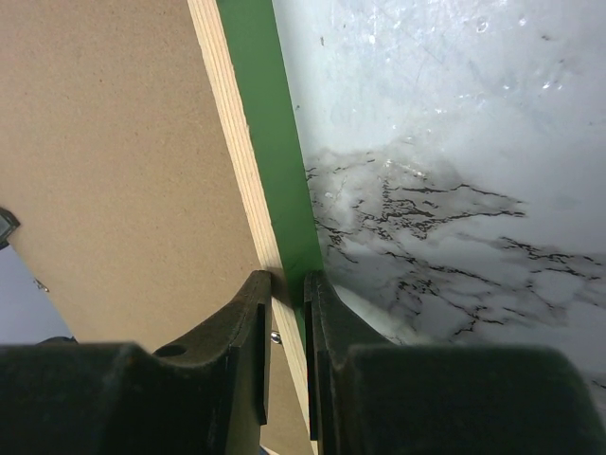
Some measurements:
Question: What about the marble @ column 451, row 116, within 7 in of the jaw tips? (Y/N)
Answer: Y

